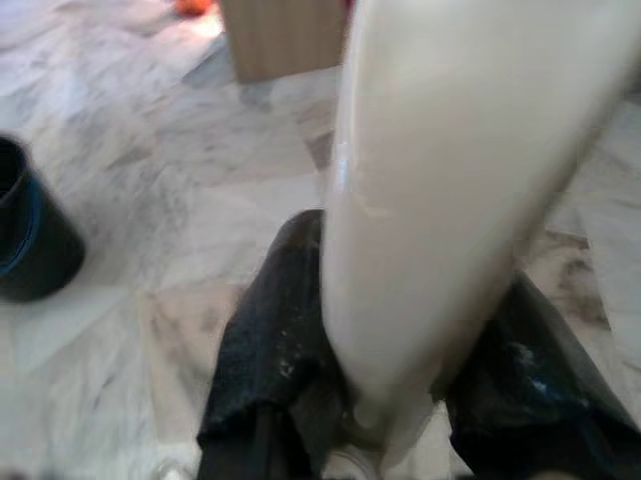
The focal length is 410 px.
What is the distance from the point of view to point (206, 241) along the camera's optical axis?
3.188 feet

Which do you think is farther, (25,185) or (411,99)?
(25,185)

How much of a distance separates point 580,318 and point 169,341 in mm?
857

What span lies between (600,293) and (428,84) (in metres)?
0.990

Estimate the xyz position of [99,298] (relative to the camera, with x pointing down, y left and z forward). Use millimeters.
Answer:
(149, 495, 903)

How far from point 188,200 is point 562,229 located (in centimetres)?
92.3

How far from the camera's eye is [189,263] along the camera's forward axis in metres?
0.938

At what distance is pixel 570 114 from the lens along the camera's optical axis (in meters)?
0.077

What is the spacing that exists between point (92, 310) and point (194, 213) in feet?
1.049

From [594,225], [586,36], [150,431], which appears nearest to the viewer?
[586,36]

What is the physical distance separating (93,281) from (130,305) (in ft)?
0.402

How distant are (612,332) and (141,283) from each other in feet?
3.324

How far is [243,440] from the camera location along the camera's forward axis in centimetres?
8.4

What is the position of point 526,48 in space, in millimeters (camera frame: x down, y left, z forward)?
(-33, -37, 73)

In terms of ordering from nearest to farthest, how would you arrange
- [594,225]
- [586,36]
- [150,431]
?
[586,36] → [150,431] → [594,225]

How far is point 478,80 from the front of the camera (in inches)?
2.99

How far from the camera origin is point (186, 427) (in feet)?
2.441

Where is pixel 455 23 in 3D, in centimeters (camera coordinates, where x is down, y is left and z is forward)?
(-3.8, -2.5, 7.4)

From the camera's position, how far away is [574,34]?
7.1 centimetres

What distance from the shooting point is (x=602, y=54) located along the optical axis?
72mm

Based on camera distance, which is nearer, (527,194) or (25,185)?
(527,194)

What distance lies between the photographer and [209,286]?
2.952 feet
